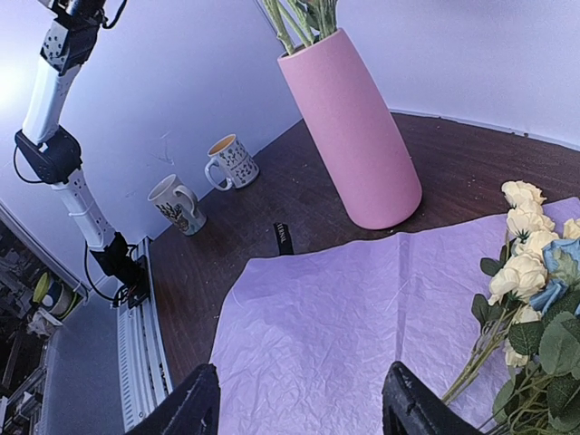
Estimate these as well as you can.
<question>the fingertips are the origin. camera axes are x forward, y right, z up. where is the pale yellow rose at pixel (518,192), in millimeters?</question>
<answer>(215, 272, 83)</answer>
<question>Where does the vase lie, in millimeters, relative to the point between the gripper's closed fingertips? Use camera axes x forward, y right, z up.</question>
<answer>(238, 55, 170)</answer>
